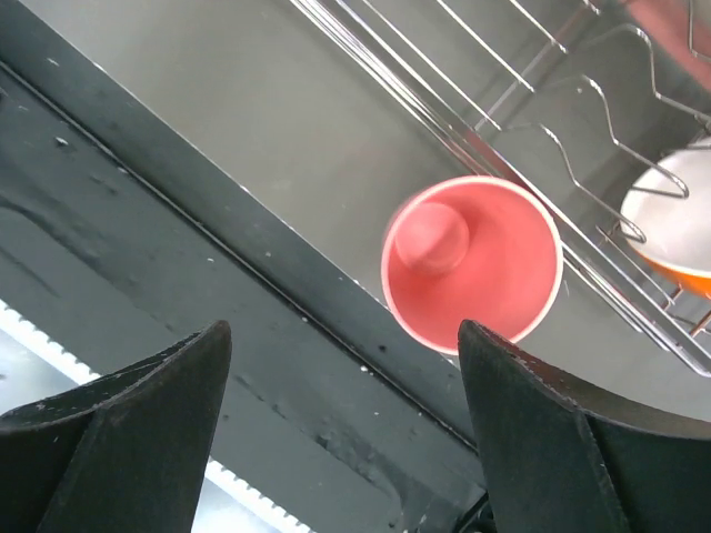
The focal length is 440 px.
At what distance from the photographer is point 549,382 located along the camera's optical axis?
91 millimetres

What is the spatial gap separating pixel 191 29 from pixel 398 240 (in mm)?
184

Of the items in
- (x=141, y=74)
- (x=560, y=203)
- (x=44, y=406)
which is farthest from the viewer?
(x=560, y=203)

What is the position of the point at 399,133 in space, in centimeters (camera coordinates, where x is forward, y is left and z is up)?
(28.1, -2.8, 8.8)

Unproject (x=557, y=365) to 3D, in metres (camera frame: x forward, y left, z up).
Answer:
(0.308, -0.143, -0.068)

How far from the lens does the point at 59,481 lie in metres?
0.06

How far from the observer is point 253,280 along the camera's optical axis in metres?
0.29

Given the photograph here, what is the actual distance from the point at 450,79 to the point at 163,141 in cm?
18.8

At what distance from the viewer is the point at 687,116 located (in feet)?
0.95

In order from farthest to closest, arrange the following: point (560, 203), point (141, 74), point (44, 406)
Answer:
point (560, 203) > point (141, 74) > point (44, 406)

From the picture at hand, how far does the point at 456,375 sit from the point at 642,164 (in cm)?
19.2

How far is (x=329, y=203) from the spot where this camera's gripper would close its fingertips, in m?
0.15

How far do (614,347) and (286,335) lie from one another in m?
0.23

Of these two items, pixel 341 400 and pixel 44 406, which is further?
pixel 341 400

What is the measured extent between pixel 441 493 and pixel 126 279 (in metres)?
0.26

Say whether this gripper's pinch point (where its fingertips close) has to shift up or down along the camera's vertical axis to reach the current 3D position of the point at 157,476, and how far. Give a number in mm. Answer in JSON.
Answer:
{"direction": "down", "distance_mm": 24}

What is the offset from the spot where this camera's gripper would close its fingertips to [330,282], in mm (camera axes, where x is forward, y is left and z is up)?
(145, 13, 12)

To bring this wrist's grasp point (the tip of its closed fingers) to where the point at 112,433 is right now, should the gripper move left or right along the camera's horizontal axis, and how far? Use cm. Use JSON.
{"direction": "left", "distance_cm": 3.9}

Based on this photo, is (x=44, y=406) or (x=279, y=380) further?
(x=279, y=380)

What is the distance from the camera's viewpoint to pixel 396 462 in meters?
0.30

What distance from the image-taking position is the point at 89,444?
2.72 inches

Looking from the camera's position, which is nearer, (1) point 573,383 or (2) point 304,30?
(1) point 573,383

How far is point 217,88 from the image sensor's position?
272 millimetres

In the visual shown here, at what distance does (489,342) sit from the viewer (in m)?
0.12

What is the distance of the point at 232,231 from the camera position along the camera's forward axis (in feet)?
0.94

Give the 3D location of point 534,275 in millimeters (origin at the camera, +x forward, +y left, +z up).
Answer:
(197, -81, -3)

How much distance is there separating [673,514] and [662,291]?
30.3cm
